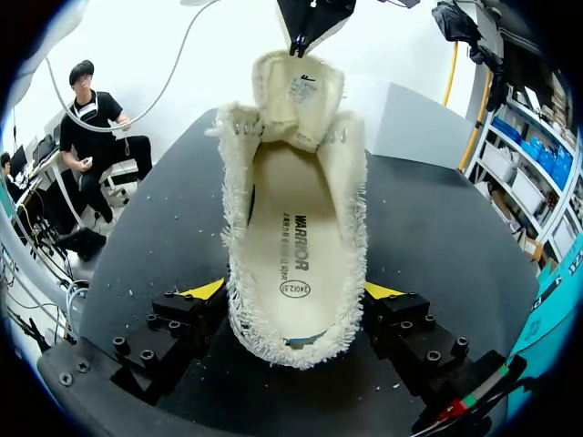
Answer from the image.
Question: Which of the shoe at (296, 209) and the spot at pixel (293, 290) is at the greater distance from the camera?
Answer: the shoe at (296, 209)

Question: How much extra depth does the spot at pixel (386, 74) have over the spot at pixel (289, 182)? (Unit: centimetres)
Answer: 95.6 centimeters

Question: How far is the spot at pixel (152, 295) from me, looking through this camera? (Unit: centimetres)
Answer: 10.6 centimeters

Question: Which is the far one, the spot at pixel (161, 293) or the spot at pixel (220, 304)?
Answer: the spot at pixel (161, 293)

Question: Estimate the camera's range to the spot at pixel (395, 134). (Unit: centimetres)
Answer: 29.1 centimeters

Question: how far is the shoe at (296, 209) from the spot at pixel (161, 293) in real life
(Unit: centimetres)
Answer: 11.9 centimeters

